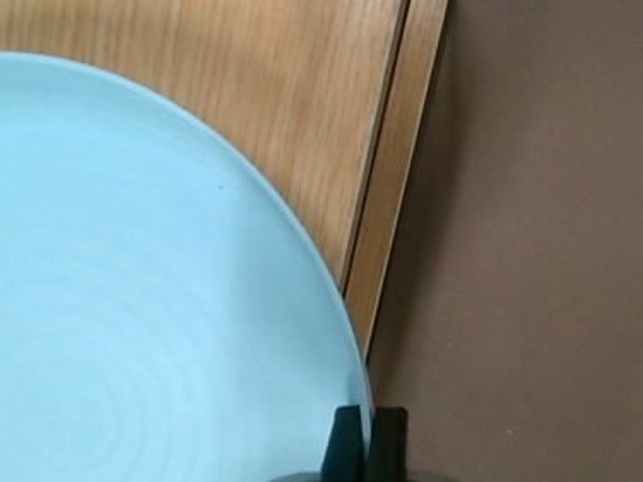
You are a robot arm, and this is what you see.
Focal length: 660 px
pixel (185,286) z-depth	18.2 cm.
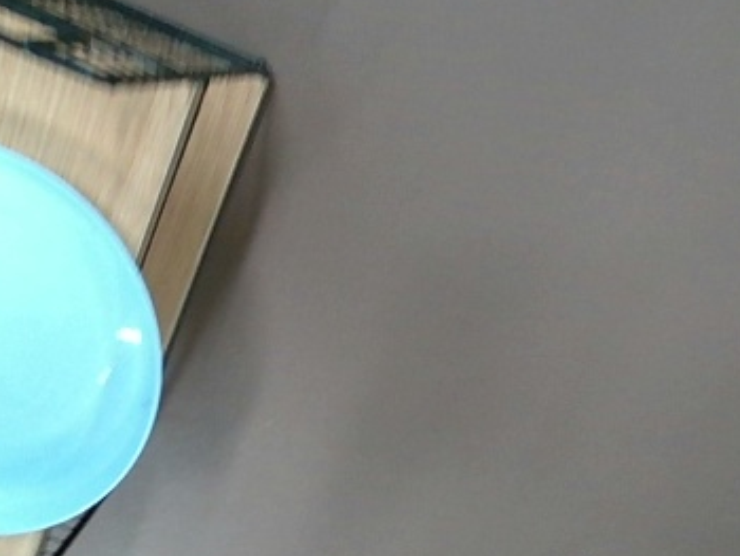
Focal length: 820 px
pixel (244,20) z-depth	47.8 cm.
